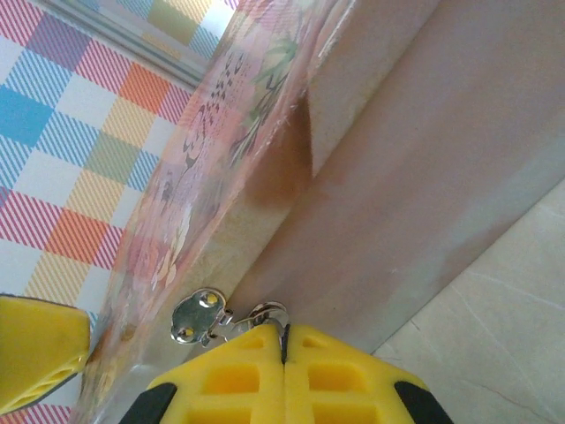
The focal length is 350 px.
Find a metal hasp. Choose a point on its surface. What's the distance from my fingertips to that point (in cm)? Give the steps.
Where the fingertips would meet: pixel (283, 344), depth ≈ 9.3 cm
Metal hasp: pixel (200, 320), depth ≈ 10.0 cm
Ahead = object depth − fingertip depth = 10.0 − 9.3 = 0.7 cm
Right of the fingertips ≈ -2.4 cm
Down from the fingertips ≈ -0.4 cm
Straight-line distance = √(ahead² + right² + down²) = √(0.7² + (-2.4)² + (-0.4)²) = 2.5 cm
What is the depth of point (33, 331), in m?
0.173
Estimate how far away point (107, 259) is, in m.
0.703
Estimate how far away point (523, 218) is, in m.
0.109
